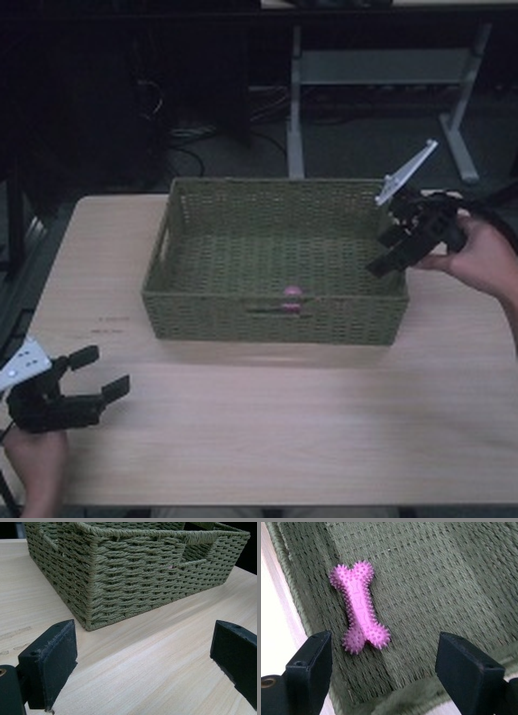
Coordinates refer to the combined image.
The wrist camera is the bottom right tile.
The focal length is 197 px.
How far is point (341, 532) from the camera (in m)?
0.29
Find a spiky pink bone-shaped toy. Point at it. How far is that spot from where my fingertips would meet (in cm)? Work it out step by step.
Where the fingertips would meet: pixel (380, 641), depth ~ 11.2 cm
Spiky pink bone-shaped toy: pixel (360, 608), depth ~ 23.8 cm
Ahead = object depth - fingertip depth = 23.8 - 11.2 = 12.6 cm
Right of the fingertips ~ -1.4 cm
Down from the fingertips ~ -3.3 cm
Distance = sqrt(ahead**2 + right**2 + down**2) = sqrt(12.6**2 + (-1.4)**2 + (-3.3)**2) = 13.1 cm
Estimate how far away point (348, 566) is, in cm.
28.1
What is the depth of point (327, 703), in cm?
24.6
